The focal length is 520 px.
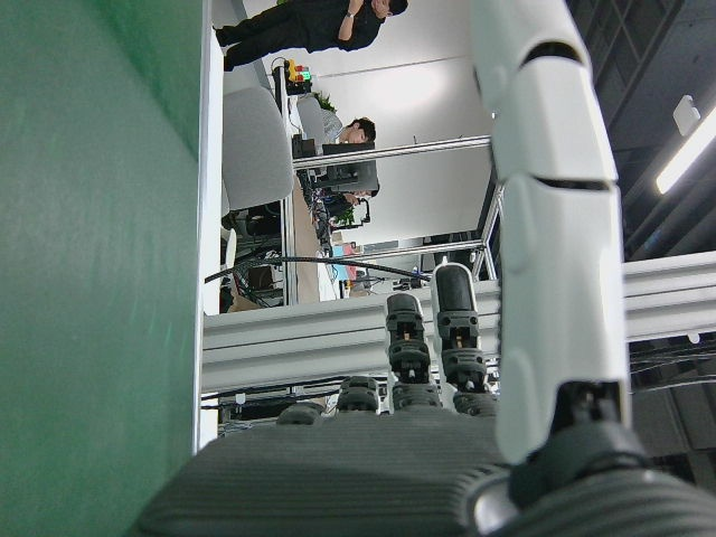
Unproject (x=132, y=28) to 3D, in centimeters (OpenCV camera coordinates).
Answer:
(-12.0, -12.9, 27.3)

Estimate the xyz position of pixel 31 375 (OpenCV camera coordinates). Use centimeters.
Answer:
(-10.7, 3.4, 16.8)

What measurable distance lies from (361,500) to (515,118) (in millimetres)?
60

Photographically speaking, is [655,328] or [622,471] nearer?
[622,471]

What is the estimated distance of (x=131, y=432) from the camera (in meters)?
0.23

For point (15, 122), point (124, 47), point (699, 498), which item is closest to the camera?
point (699, 498)

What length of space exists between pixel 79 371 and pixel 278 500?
15.7 centimetres

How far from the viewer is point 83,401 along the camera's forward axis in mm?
198

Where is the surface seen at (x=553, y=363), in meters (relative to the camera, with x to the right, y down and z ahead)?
(0.026, 0.012, 0.070)

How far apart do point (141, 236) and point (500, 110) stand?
21.9 cm

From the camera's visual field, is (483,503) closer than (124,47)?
Yes

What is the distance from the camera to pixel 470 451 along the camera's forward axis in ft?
0.27

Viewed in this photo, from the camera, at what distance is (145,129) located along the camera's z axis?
27.7 cm

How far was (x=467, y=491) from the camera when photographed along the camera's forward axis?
0.07m

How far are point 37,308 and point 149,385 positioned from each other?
0.09m

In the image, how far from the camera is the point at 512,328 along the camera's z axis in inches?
2.96

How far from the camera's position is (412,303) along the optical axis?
238 mm

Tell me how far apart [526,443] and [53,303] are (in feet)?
0.57

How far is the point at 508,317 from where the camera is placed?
0.252 ft

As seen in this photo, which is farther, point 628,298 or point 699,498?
point 628,298

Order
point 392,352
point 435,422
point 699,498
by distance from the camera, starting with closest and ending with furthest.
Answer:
point 699,498 < point 435,422 < point 392,352

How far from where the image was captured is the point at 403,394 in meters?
0.21

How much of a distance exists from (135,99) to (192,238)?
9.5 centimetres
